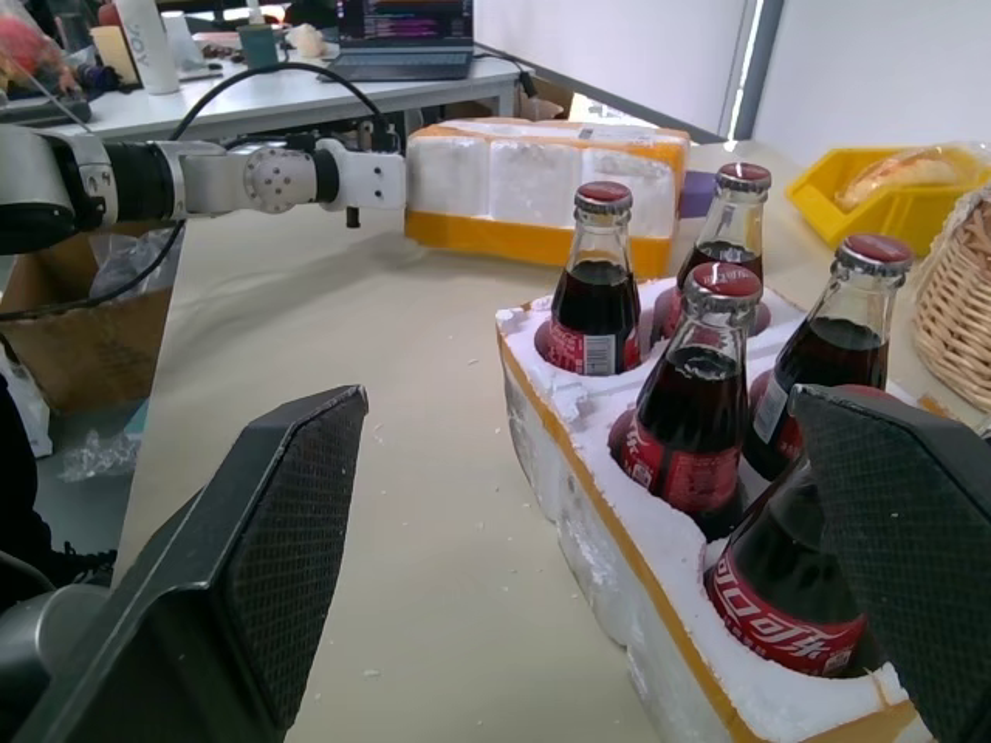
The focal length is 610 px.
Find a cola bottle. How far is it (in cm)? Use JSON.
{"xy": [678, 441], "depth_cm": 24.9}
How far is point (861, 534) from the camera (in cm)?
8.2
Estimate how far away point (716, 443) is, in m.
0.25
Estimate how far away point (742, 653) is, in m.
0.20
